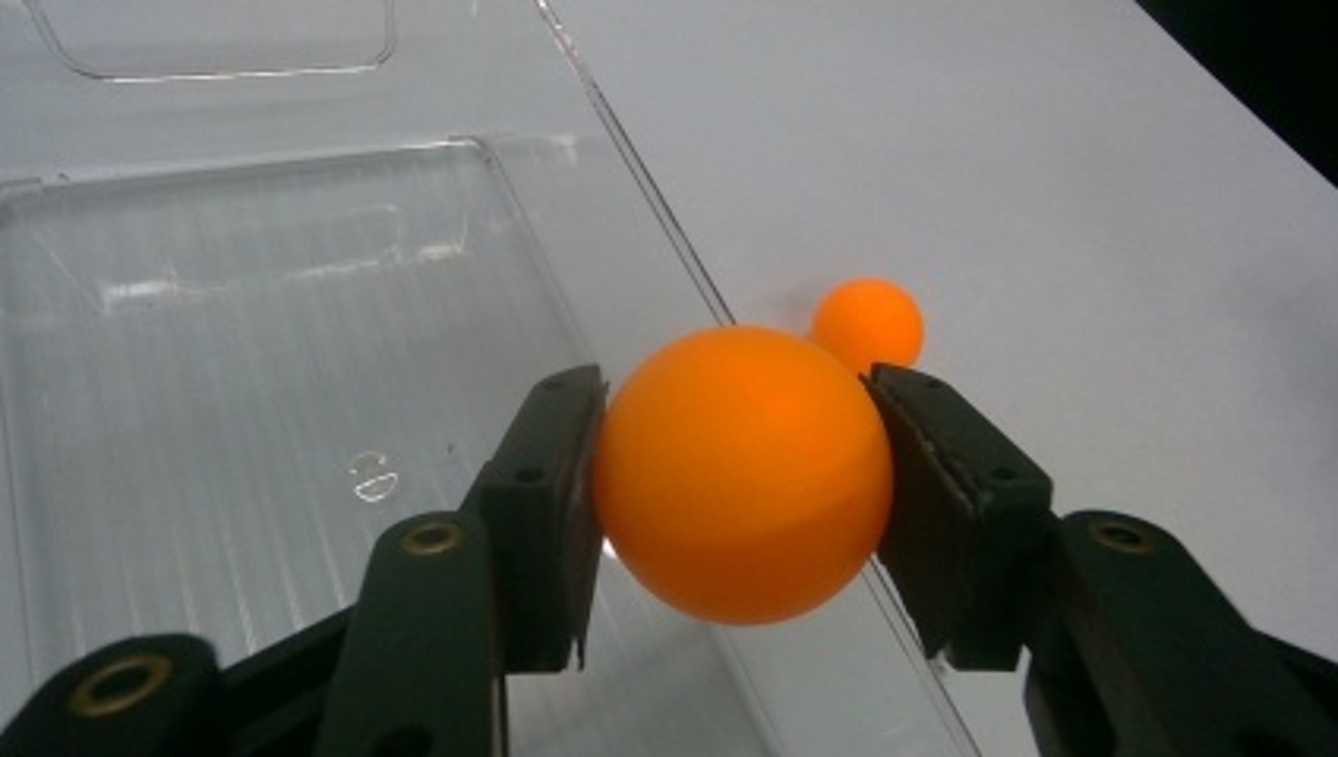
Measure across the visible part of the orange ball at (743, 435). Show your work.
Actual span ~ 3.5 cm
Edge pixels: (743, 326), (743, 622)
Apparent span = 622 - 326 = 296 px
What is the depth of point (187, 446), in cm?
18.3
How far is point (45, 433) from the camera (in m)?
0.176
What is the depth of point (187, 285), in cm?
20.6
